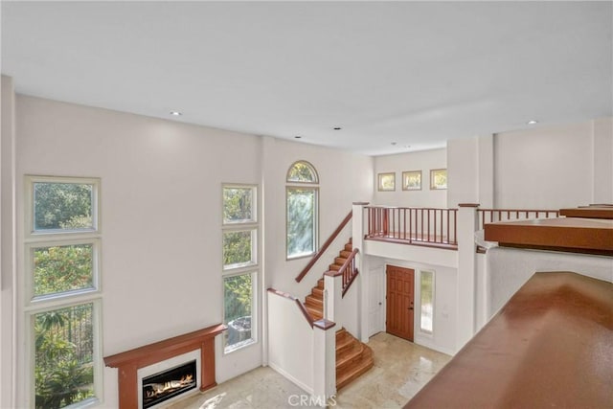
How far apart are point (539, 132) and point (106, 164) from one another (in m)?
6.78

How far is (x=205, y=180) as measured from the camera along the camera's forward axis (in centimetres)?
491

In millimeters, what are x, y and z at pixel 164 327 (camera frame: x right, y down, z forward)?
(-2114, 1822, 4453)

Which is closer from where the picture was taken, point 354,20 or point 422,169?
point 354,20

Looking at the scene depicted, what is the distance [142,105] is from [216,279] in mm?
2867

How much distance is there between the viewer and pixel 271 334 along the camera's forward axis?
220 inches

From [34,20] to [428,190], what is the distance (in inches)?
282

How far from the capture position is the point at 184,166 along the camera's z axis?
4.68 meters

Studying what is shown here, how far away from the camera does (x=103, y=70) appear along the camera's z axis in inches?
110

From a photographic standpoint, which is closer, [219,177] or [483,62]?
[483,62]

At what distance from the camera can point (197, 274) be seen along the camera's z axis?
4832mm

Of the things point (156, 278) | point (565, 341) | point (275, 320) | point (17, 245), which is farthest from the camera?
point (275, 320)

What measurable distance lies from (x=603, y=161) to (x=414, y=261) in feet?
10.5

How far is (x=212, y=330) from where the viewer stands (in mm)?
4859

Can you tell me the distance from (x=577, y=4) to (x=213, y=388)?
6087 mm

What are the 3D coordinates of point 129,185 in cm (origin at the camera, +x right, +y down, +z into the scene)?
(-244, -26, 414)

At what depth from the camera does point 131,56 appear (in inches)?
98.3

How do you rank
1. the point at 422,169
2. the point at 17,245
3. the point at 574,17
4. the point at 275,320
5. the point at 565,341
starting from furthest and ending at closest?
the point at 422,169, the point at 275,320, the point at 17,245, the point at 574,17, the point at 565,341

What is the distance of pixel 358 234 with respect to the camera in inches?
257

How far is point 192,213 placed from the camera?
15.6 ft

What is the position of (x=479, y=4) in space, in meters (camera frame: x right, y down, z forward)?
(1.07, -1.24, 1.85)

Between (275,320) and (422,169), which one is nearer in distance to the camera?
(275,320)

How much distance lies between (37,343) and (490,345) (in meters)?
4.94
